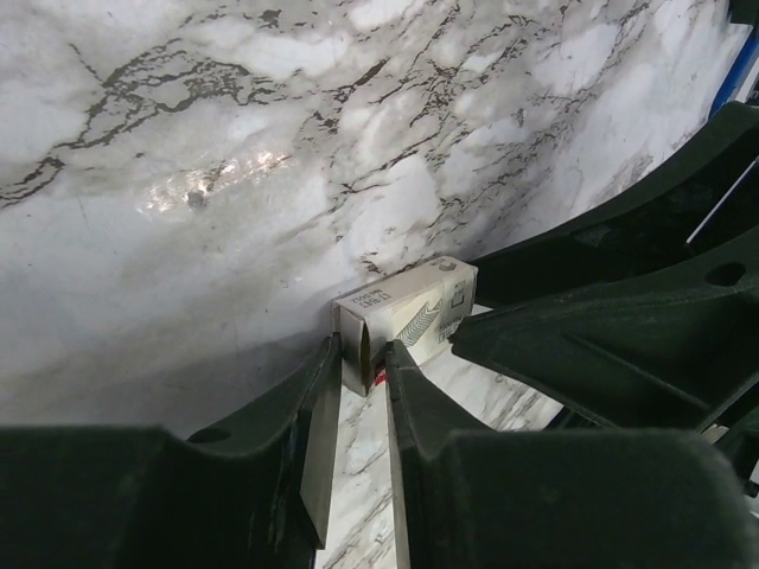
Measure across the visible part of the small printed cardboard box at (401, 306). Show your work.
Physical span ~ 3.4 cm
Endpoints: (389, 277), (425, 360)
Span in pixels = sqrt((425 - 389)**2 + (360 - 277)**2) = 90 px
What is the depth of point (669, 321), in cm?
14.1
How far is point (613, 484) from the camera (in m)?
0.031
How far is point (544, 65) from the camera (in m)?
0.185
